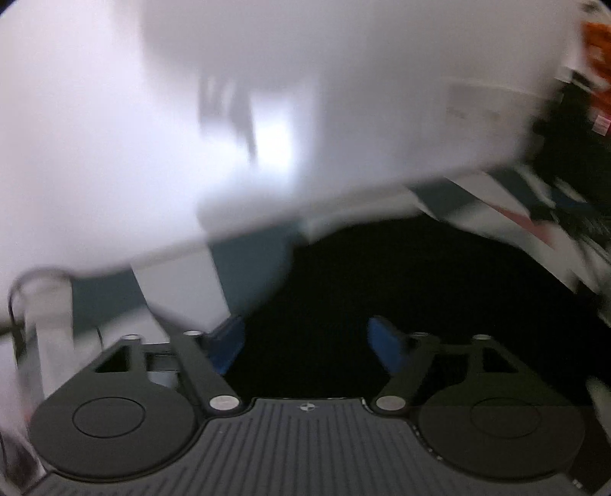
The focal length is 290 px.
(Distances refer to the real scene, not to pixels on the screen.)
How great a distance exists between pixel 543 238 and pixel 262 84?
42.7 cm

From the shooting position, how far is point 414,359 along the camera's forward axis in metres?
0.079

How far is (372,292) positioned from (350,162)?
5.97 inches

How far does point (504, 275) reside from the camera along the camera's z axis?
0.879 feet

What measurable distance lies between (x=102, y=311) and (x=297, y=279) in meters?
0.218

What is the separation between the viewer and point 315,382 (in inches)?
8.21

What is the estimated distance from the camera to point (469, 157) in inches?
15.34

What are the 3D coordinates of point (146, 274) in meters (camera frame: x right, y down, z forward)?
(-0.177, 0.026, 0.279)

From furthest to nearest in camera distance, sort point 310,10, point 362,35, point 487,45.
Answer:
point 487,45 → point 362,35 → point 310,10

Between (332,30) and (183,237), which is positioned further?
(183,237)

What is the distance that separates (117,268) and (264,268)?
0.587ft

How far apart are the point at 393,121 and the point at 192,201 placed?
0.237m

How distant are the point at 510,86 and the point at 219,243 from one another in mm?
493

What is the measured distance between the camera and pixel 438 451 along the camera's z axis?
0.134 feet

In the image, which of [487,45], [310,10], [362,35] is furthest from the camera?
[487,45]

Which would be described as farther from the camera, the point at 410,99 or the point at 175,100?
the point at 410,99

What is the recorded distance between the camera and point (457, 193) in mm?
371

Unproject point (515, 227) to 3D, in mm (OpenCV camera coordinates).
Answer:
(304, -34, 330)

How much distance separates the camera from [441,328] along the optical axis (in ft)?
0.771

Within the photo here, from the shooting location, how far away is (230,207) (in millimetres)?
293

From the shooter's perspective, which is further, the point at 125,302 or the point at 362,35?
the point at 125,302

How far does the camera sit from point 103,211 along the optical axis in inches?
8.92

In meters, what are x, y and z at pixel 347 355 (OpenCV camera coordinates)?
(0.034, 0.086, 0.221)
